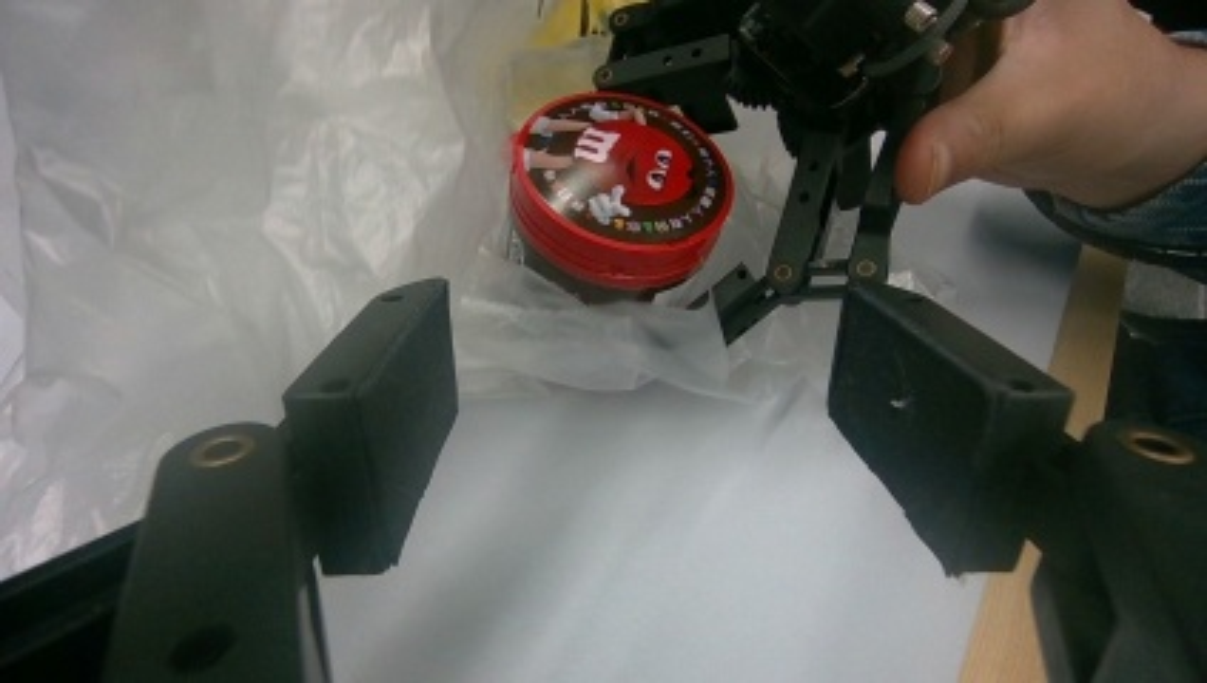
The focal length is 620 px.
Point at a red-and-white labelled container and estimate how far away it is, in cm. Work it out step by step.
Position in the image: (622, 180)
Opposite edges: (510, 196), (733, 196)
Apparent size = 733 - 510 = 223 px
True size ≈ 6.4 cm
Distance from the camera = focal length · true size / apparent size = 620 · 6.4 / 223 = 17.8 cm
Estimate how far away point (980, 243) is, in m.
0.317
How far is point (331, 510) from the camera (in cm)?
7.8
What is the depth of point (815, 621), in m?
0.197
